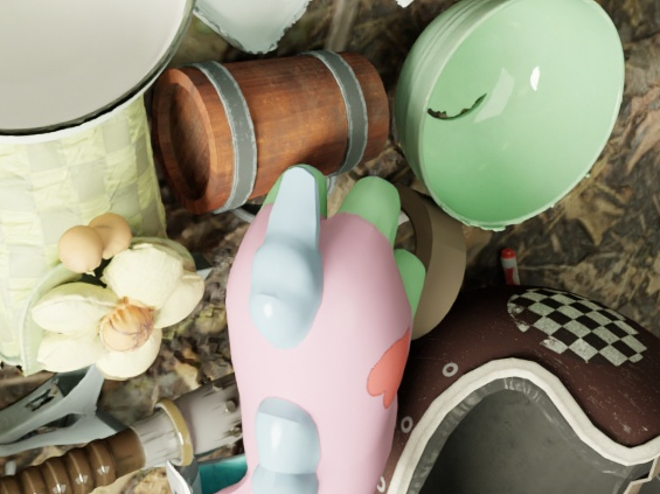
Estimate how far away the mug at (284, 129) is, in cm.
60.4
